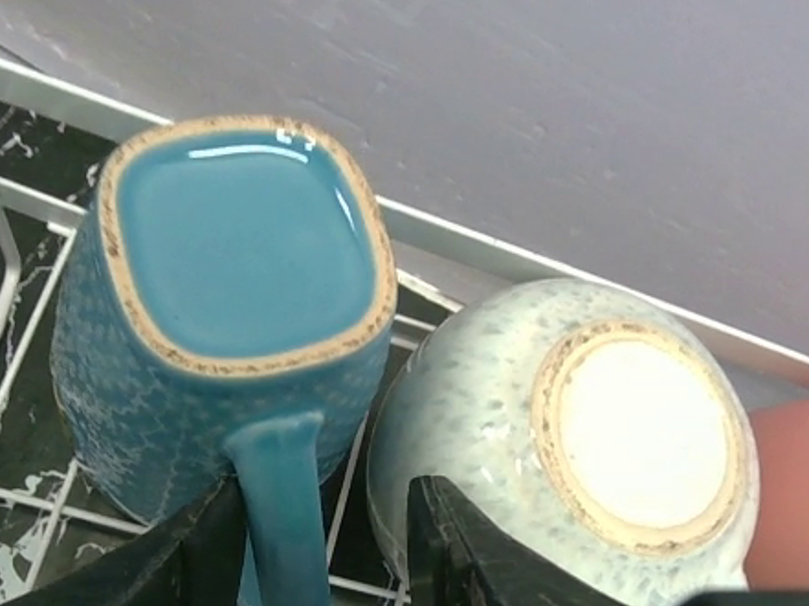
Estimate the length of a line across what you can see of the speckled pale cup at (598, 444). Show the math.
Actual span ≈ 8.9 cm
Endpoints: (381, 411), (756, 469)
Apparent span = sqrt((756 - 381)^2 + (469 - 411)^2) = 379 px
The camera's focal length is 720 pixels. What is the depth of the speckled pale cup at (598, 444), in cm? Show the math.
Depth = focal length * actual span / apparent span = 720 * 8.9 / 379 = 16.9 cm
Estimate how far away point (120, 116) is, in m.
0.170
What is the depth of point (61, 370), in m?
0.155
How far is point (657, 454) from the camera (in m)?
0.155
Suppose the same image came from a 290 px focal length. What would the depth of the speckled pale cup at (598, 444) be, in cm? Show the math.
Depth = focal length * actual span / apparent span = 290 * 8.9 / 379 = 6.8 cm
